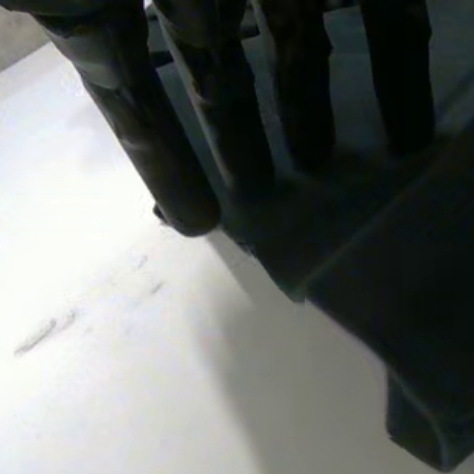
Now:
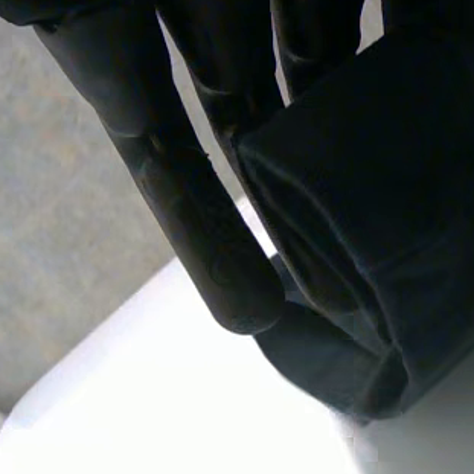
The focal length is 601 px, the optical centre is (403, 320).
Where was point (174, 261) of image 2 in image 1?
[10, 68]
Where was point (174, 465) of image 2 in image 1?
[7, 201]
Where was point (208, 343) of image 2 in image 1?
[44, 123]
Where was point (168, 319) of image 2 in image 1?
[3, 110]
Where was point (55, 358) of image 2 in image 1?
out of view
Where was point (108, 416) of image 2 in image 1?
out of view
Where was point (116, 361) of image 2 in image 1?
out of view
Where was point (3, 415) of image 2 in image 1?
out of view
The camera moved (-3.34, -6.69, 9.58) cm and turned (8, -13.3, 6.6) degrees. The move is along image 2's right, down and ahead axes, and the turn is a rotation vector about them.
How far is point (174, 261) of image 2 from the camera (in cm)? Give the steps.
In image 1: (10, 68)
Lens distortion: too large to triangulate
Estimated depth ~ 62.7 cm
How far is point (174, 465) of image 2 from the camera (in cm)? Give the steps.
In image 1: (7, 201)
Lens distortion: too large to triangulate
Estimated depth ~ 29.2 cm
